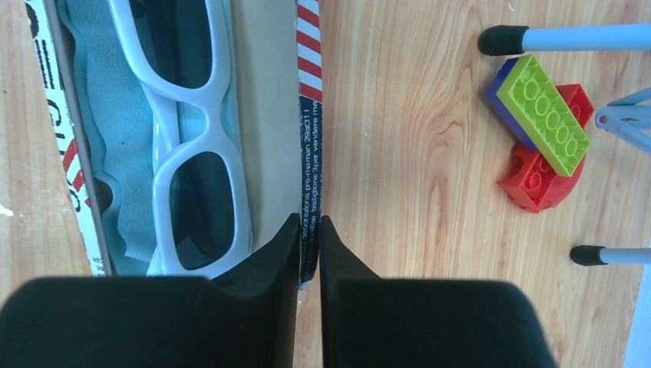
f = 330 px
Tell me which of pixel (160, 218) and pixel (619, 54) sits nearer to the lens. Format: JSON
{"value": "pixel (160, 218)"}
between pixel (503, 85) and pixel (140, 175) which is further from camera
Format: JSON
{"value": "pixel (503, 85)"}
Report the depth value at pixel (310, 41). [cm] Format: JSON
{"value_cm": 10.9}
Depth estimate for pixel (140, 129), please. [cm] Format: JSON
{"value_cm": 12.5}
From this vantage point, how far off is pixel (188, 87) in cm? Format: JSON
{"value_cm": 12.7}
